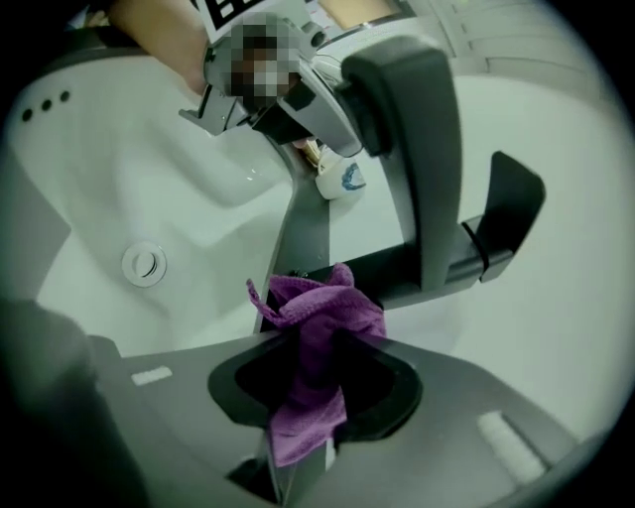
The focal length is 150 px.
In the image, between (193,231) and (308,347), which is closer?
(308,347)

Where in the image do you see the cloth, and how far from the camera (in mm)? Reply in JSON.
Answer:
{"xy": [318, 310], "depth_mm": 102}

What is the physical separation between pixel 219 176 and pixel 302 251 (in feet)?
0.657

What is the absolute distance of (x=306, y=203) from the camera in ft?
0.784

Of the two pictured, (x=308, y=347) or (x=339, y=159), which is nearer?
(x=308, y=347)

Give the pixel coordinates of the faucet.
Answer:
[413,150]

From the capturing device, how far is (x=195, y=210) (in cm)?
19.0

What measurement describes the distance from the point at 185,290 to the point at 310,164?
13.55 inches

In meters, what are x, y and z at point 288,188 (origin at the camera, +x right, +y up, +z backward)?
(-0.051, 0.111, -0.239)

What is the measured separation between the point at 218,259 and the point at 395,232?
10.15 inches

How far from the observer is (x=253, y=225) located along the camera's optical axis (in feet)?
0.702

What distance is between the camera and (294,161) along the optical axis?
259 mm

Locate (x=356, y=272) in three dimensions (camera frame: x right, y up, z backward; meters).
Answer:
(0.029, -0.014, -0.112)

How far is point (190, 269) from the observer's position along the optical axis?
16.8 cm

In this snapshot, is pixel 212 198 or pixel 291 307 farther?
pixel 212 198

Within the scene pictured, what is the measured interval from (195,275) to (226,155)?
0.681 ft

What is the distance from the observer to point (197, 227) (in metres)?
0.189

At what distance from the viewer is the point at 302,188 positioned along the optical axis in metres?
0.245

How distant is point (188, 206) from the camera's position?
18.0 centimetres
